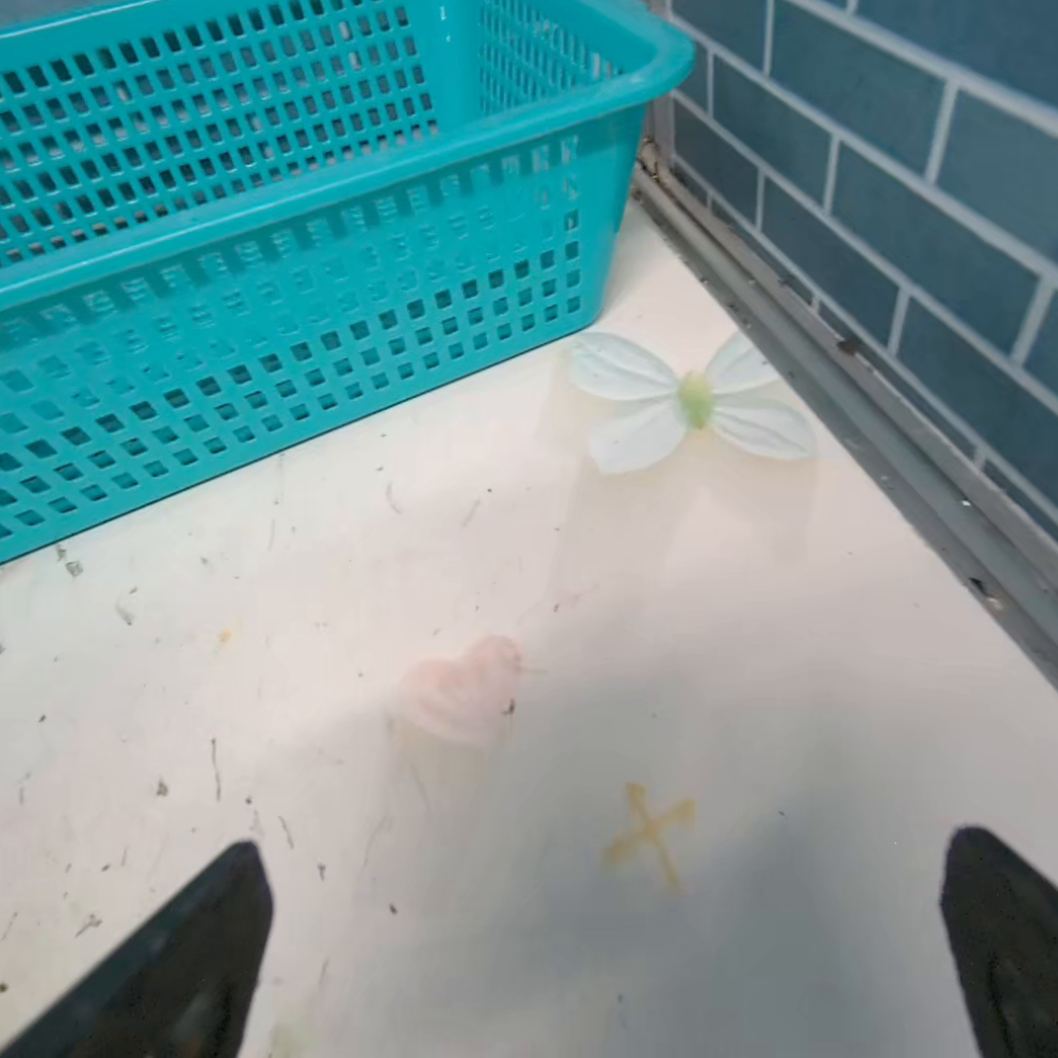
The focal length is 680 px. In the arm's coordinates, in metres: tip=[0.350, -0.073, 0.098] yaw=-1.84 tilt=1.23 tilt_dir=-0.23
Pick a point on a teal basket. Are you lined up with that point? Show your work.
Teal basket: pixel (17, 275)
Where the gripper would land if lowered vertically: (633, 985)
Offset right in the image ≈ -0.142 m
Offset up in the image ≈ 0.127 m
Image right, in the arm's axes = (cos(yaw), sin(yaw)) = (cos(-1.84), sin(-1.84)) = (-0.266, -0.964)
Image up, in the arm's axes = (-sin(yaw), cos(yaw)) = (0.964, -0.266)
Move = offset right × image right + offset up × image up = -0.142 × (-0.266, -0.964) + 0.127 × (0.964, -0.266) = (0.160, 0.103) m
Target = tip + move = (0.350, -0.073) + (0.160, 0.103) = (0.510, 0.030) m
Length of the move = √(0.160² + 0.103²) = 0.190 m
Lined up (within 0.02 m)? 0.190 ≥ 0.02, so no
